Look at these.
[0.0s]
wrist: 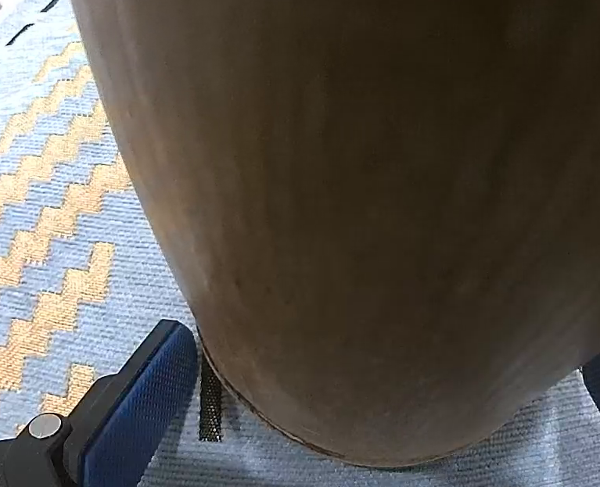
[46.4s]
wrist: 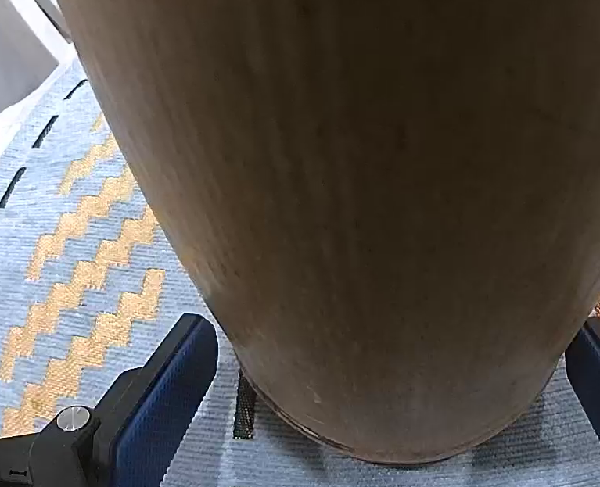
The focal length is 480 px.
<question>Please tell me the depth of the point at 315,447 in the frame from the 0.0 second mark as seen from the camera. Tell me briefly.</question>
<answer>Roughly 11.4 centimeters from the viewpoint.</answer>
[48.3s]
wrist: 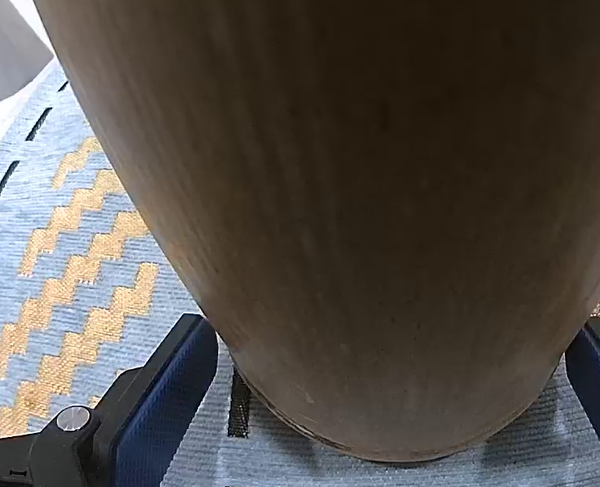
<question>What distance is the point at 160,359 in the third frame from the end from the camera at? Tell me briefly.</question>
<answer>Looks like 10.5 centimeters.</answer>
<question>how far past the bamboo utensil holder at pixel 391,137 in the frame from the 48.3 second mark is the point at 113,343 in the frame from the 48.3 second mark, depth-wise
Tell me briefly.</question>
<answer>About 10.3 centimeters.</answer>
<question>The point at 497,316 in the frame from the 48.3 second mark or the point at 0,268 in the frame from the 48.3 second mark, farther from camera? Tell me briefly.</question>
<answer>The point at 0,268 in the frame from the 48.3 second mark, I'd say.</answer>
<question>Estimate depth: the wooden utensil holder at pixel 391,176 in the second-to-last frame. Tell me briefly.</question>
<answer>Maybe 4.9 centimeters.</answer>
